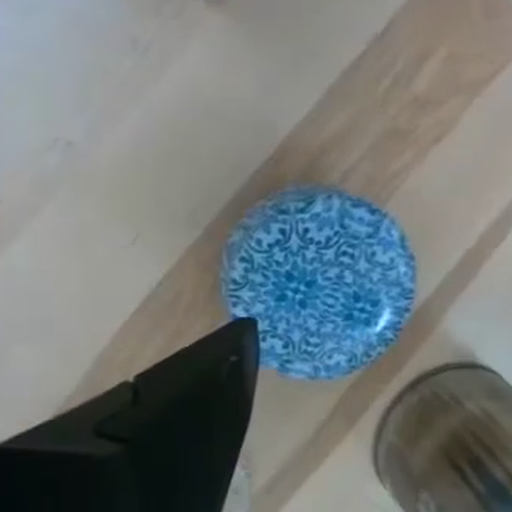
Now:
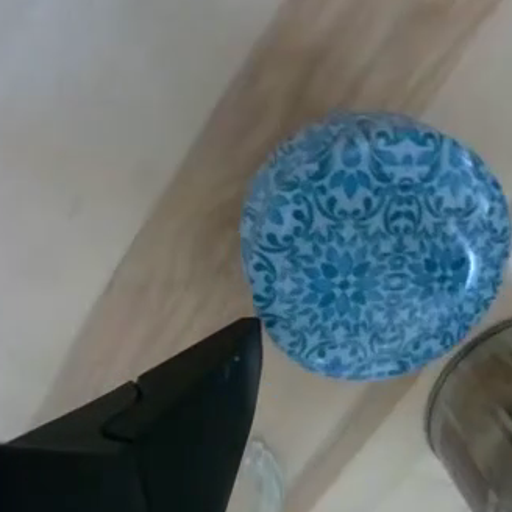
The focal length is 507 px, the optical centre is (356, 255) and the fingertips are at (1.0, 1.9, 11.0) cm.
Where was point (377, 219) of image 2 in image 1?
[330, 252]
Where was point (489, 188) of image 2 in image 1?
[407, 257]
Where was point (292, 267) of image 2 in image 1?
[266, 266]
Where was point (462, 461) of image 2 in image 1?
[404, 479]
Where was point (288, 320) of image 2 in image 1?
[249, 304]
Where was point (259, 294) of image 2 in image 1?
[236, 279]
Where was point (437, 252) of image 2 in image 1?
[363, 288]
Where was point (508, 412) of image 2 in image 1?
[448, 439]
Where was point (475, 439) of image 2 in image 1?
[414, 456]
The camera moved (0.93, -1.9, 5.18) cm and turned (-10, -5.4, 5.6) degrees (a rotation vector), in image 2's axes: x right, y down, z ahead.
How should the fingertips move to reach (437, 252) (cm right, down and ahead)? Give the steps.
In image 1: (363, 288)
Lens distortion: small
Without the rotation = (363, 288) rotated by (10, 5.4, -5.6) degrees = (410, 196)
Disparity in y = 196 − 252 = -56 px
Pixels from centre = 196 − 255 = -59 px
Depth = (focal length × move down − pixels from centre × move ahead) / disparity = (507 × (-1.9) − (-59) × 5.18) / (-56) = (-963.3 − (-305.62)) / (-56) = -657.68 / (-56) = 11.7 cm
Right of the camera = (x − centre x) × depth / focal length = (437 − 356) × 11.7 / 507 = 1.9 cm
Down from the camera = (y − centre y) × depth / focal length = (252 − 255) × 11.7 / 507 = -0.1 cm
From the fingertips = (right, down, depth) − fingertips = (1.9, -0.1, 11.7) − (1.0, 1.9, 11.0) = (0.9, -2.0, 0.7) cm
Between the fingers? maybe
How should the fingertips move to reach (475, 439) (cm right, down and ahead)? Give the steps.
In image 1: (414, 456)
Lens distortion: small
Without the rotation = (414, 456) rotated by (10, 5.4, -5.6) degrees = (474, 353)
Disparity in y = 353 − 439 = -86 px
Pixels from centre = 353 − 255 = 98 px
Depth = (focal length × move down − pixels from centre × move ahead) / disparity = (507 × (-1.9) − 98 × 5.18) / (-86) = (-963.3 − 507.64) / (-86) = -1470.94 / (-86) = 17.1 cm
Right of the camera = (x − centre x) × depth / focal length = (475 − 356) × 17.1 / 507 = 4.0 cm
Down from the camera = (y − centre y) × depth / focal length = (439 − 255) × 17.1 / 507 = 6.2 cm
From the fingertips = (right, down, depth) − fingertips = (4.0, 6.2, 17.1) − (1.0, 1.9, 11.0) = (3.0, 4.3, 6.1) cm
Between the fingers? no
